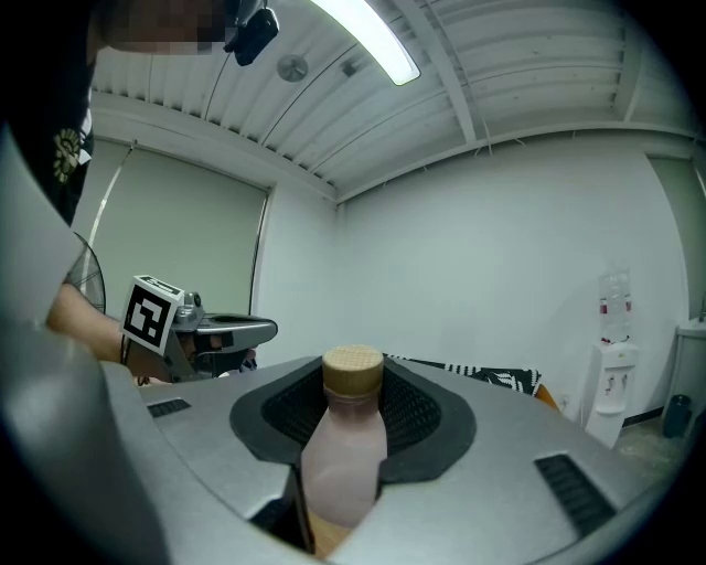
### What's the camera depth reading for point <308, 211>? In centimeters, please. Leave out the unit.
213

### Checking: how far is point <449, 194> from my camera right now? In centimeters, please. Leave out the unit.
149

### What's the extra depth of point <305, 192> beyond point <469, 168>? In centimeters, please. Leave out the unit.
76

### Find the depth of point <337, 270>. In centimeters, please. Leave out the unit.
240

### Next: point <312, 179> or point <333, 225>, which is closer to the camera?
point <312, 179>

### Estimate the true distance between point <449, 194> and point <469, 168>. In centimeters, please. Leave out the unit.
38

